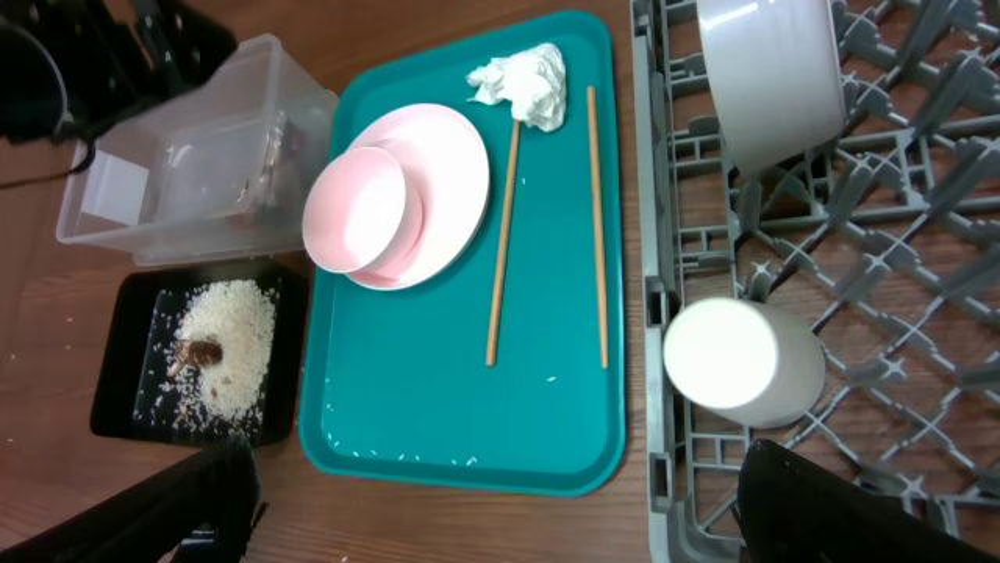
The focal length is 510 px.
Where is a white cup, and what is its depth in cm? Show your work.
Pixel: (744, 362)
Opposite edges: (725, 417), (762, 305)
Size in the image = √((762 - 725)² + (417 - 305)²) = 118 px
Actual size ≈ 5.9 cm
Distance = focal length × actual size / size in the image = 510 × 5.9 / 118 = 25.5 cm
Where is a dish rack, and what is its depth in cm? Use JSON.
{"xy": [849, 236], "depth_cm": 32.9}
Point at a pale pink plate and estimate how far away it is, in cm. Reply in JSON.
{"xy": [425, 133], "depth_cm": 49.1}
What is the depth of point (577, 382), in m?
0.387
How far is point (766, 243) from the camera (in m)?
0.351
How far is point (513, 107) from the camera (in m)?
0.442
